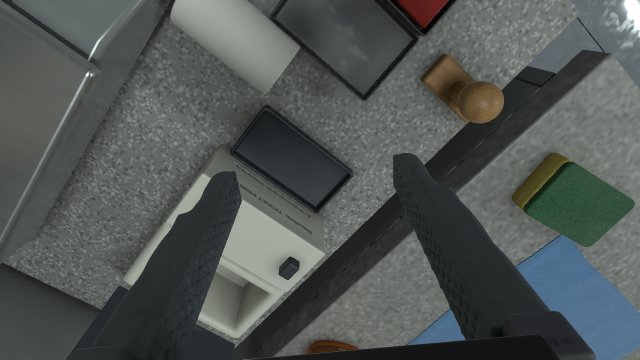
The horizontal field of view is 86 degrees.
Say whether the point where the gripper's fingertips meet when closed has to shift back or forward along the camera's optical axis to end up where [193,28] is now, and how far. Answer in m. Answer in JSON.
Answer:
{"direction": "forward", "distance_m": 0.087}

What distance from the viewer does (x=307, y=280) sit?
1.755ft

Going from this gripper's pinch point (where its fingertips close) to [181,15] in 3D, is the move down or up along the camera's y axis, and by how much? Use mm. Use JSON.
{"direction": "up", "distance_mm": 118}

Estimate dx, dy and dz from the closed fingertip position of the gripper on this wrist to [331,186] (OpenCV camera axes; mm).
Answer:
(14, 8, 190)

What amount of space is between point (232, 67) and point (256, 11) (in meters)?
0.05

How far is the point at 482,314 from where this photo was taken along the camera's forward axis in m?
0.08

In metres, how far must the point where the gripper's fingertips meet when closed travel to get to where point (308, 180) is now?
0.19

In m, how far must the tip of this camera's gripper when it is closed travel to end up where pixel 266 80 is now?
0.13

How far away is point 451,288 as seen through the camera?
0.318 feet

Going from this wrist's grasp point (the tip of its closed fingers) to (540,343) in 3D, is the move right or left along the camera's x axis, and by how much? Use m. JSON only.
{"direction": "right", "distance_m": 0.039}

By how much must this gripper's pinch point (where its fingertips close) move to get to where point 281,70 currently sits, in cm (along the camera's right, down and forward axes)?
(-2.7, -8.3, 9.8)

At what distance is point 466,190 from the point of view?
372mm

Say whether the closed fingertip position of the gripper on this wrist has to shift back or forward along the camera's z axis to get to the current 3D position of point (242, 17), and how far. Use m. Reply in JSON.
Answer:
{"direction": "forward", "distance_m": 0.085}

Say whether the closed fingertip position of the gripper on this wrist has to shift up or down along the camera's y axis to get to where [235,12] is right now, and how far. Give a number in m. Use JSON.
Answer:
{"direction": "up", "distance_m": 0.121}

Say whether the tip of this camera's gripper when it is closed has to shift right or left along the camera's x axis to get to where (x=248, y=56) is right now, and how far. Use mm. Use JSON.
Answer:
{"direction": "left", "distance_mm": 52}

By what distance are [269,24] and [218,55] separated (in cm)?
4.6

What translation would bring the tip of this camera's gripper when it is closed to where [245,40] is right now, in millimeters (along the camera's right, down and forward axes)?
(-53, -102, 88)

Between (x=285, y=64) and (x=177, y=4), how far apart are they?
0.09 m

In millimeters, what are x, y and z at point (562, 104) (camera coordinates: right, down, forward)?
(233, -72, 333)

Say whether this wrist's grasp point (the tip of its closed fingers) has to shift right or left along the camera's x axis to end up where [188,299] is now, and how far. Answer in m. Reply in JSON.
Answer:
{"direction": "left", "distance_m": 0.036}
